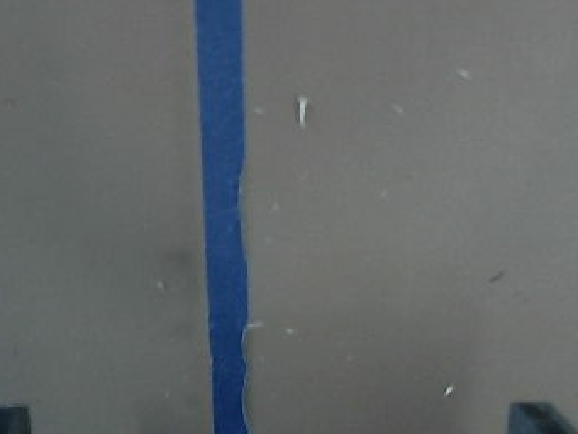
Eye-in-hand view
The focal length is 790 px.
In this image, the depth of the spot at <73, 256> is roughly 18.3 centimeters.
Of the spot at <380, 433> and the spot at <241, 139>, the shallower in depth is the spot at <241, 139>.
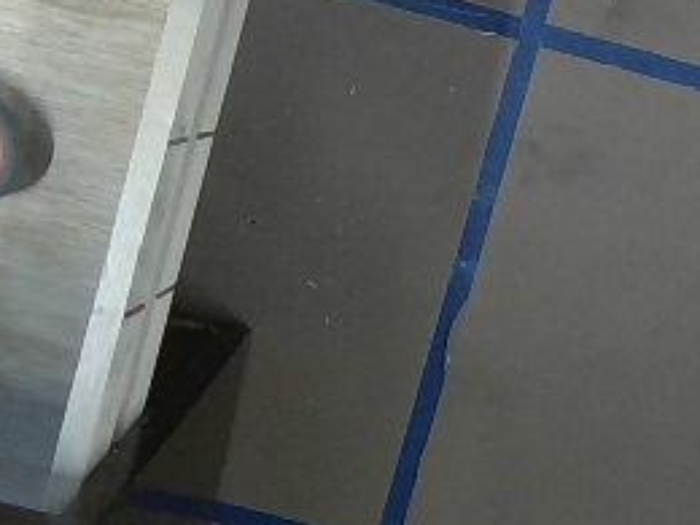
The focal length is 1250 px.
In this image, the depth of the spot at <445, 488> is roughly 55.9 centimeters.
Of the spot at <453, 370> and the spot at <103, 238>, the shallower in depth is the spot at <103, 238>.
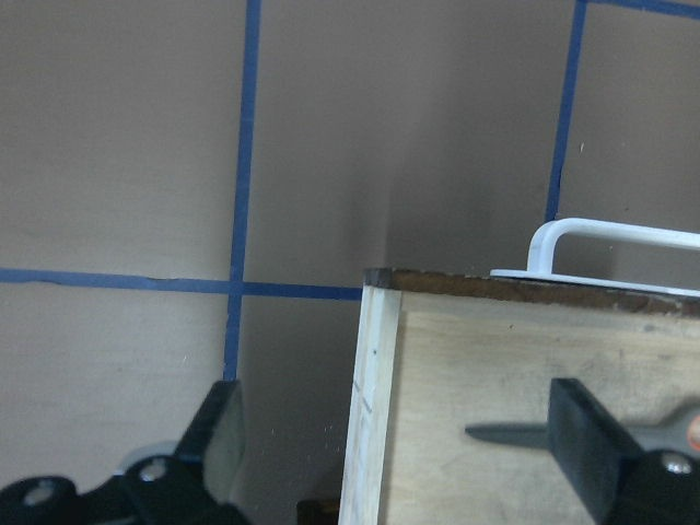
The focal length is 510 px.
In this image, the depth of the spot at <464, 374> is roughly 29.3 centimeters.
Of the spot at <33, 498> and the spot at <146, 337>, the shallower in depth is the spot at <33, 498>.
